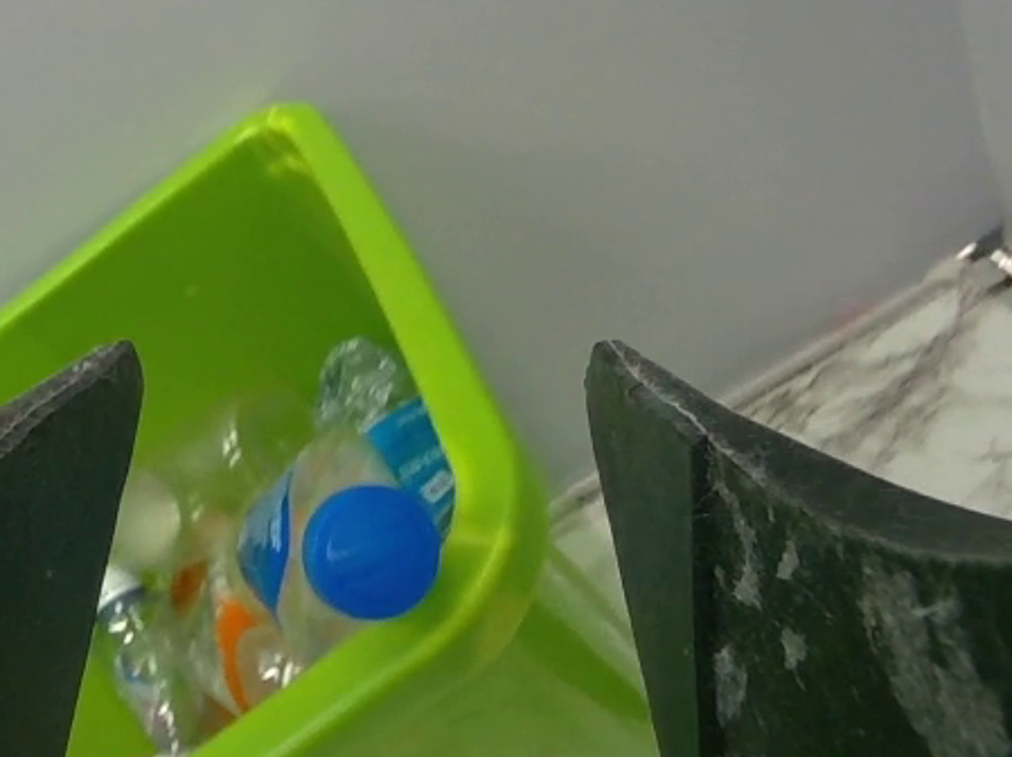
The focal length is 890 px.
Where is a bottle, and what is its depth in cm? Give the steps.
Pixel: (158, 692)
Edge pixels: (114, 671), (178, 649)
Size in pixels = √((178 - 114)² + (671 - 649)²) = 68 px
True size ≈ 3.7 cm
Distance = focal length · true size / size in pixels = 890 · 3.7 / 68 = 48.4 cm
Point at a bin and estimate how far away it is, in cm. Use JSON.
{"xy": [264, 255], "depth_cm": 46.3}
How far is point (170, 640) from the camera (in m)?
0.460
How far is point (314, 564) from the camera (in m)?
0.198
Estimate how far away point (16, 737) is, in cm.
9.9
